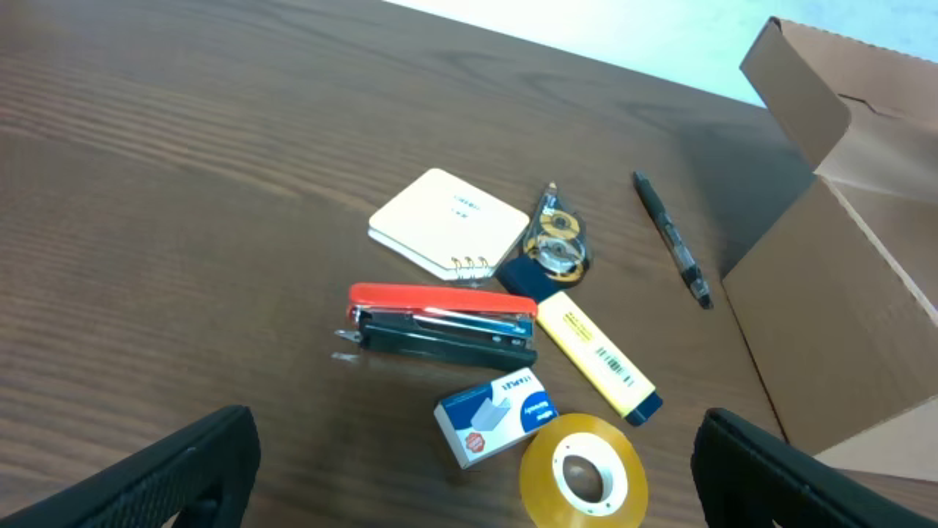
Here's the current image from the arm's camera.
[request] Can you tell me how I should move the hand, sideways, vertically and forward or back, to get to the tape roll @ x=578, y=434? (in millimetres)
[reply] It needs 50 millimeters to the right, 96 millimeters down and 93 millimeters forward.
[request] How far left or right should I steer the arm to line up with the yellow highlighter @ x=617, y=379? (in millimetres)
[reply] About 77 millimeters to the right, I think.
[request] Suppose you drive the end effector forward by 200 millimeters. Would you still come up short of the yellow highlighter?
[reply] no
